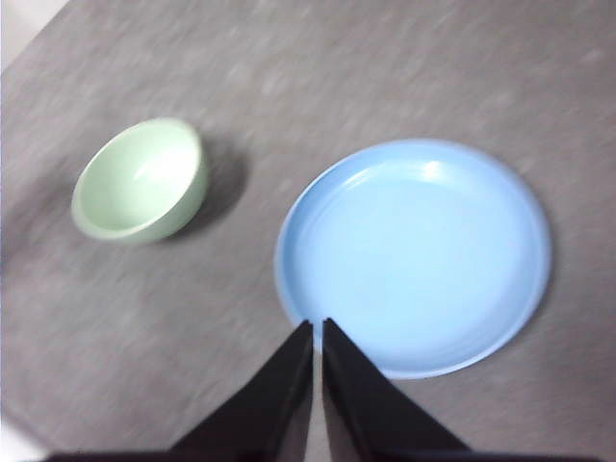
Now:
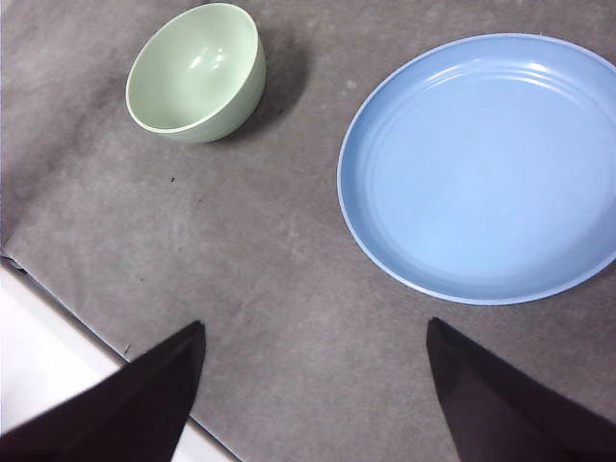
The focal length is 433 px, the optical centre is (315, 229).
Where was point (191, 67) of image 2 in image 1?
[139, 174]
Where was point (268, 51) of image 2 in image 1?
[210, 157]
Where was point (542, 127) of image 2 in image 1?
[445, 215]
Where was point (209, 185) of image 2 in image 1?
[157, 281]
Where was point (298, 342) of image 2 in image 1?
hidden
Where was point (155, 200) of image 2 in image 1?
[103, 300]
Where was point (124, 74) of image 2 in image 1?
[72, 182]
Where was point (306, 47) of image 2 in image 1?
[245, 154]
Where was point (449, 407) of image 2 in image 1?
on the gripper
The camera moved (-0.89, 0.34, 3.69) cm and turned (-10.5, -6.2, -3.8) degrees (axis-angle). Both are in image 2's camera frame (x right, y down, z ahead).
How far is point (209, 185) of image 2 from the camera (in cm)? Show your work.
In image 1: (157, 281)
Lens distortion: small
Corrected for the turn = (157, 281) rotated by (10.5, 6.2, 3.8) degrees = (208, 192)
Shift in y = 192 - 185 = 7 px, too small to triangulate
Estimated depth: about 39.9 cm
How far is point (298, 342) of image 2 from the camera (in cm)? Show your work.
In image 1: hidden, so can't triangulate
Estimated depth: about 31.7 cm
